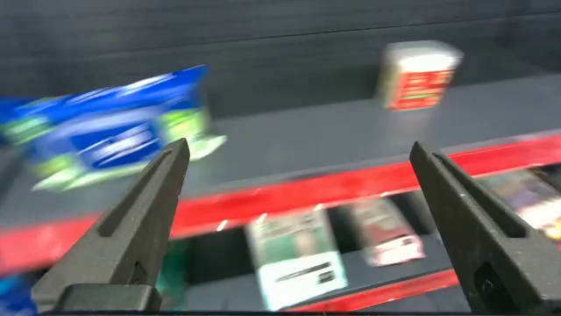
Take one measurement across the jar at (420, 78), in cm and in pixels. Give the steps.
Physical size ~ 9.6 cm
Edge pixels: (420, 41), (420, 109)
Size in pixels = 109 - 41 = 68 px
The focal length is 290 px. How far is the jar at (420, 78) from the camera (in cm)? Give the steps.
Distance from the camera = focal length * physical size / size in pixels = 290 * 9.6 / 68 = 40.9 cm
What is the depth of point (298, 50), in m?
0.562
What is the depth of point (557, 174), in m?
0.766
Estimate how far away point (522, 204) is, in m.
0.747
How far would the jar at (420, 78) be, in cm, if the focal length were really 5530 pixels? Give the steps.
Distance from the camera = focal length * physical size / size in pixels = 5530 * 9.6 / 68 = 780.7 cm
